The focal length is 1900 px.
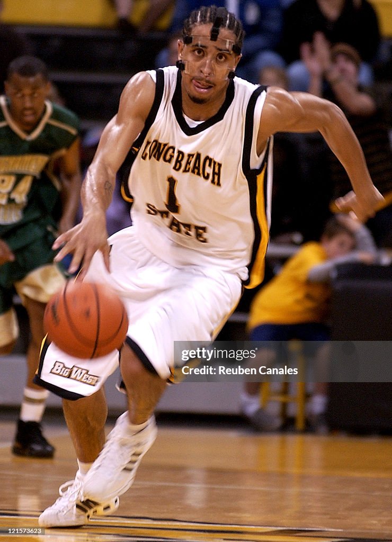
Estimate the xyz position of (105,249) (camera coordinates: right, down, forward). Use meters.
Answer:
(-0.29, -0.07, 6.17)

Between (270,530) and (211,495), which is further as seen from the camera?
(211,495)

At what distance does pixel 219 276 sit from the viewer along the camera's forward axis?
23.8 ft

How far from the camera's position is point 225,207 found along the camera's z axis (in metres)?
7.32

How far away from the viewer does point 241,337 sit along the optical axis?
16078 millimetres

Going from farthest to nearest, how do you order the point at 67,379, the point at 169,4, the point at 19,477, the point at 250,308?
1. the point at 169,4
2. the point at 250,308
3. the point at 19,477
4. the point at 67,379

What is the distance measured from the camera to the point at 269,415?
14.2m

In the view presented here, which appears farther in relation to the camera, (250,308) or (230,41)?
(250,308)

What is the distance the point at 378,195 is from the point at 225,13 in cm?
108

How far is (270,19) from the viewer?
1778 centimetres

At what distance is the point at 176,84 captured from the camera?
7.23m

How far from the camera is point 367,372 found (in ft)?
43.0

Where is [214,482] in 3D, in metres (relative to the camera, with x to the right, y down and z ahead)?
(0.10, 1.07, 9.62)

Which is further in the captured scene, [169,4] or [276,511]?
[169,4]

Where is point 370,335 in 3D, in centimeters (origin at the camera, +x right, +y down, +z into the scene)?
(121, 45, 1324)

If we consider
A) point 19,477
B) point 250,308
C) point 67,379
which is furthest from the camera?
point 250,308

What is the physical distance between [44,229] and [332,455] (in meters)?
2.31

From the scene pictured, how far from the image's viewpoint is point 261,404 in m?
14.3

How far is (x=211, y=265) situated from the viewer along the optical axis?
24.1 ft

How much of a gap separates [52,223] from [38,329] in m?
0.84

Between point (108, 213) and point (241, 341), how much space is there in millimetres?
1569

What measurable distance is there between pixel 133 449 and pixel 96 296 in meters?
0.74

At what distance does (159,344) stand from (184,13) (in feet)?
37.8
